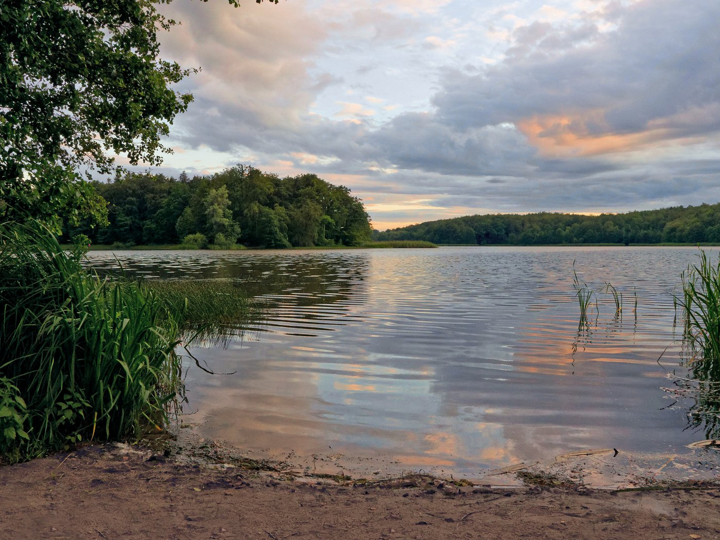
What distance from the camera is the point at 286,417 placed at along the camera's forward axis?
24.0 feet

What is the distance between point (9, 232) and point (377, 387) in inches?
214

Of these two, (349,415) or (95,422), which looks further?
(349,415)

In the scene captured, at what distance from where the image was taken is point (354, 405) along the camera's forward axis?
7.86m

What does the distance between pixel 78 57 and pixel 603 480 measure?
10749mm

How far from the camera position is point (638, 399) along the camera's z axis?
8.05m

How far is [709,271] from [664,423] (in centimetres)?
386

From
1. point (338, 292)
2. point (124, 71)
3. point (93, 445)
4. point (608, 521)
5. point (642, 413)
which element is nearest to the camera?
point (608, 521)

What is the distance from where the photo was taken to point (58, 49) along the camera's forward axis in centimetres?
1018

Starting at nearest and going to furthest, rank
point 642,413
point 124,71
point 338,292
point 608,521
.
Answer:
point 608,521 → point 642,413 → point 124,71 → point 338,292

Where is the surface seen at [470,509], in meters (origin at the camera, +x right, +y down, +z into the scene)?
(0.84, 1.81, 4.17)

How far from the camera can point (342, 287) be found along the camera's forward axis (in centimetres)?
2690

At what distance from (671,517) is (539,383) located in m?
5.06

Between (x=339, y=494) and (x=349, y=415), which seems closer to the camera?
(x=339, y=494)

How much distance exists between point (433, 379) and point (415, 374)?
427 mm

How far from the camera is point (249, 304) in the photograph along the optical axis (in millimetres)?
19655

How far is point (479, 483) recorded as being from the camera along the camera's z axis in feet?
16.2

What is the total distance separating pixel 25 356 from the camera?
4976mm

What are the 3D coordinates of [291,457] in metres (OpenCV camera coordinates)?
(-0.72, 1.97, 5.85)

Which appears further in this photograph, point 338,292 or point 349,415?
point 338,292

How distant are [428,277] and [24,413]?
29.9 meters

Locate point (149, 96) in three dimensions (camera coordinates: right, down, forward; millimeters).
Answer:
(-4691, -3882, 12493)

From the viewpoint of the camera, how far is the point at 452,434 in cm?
661
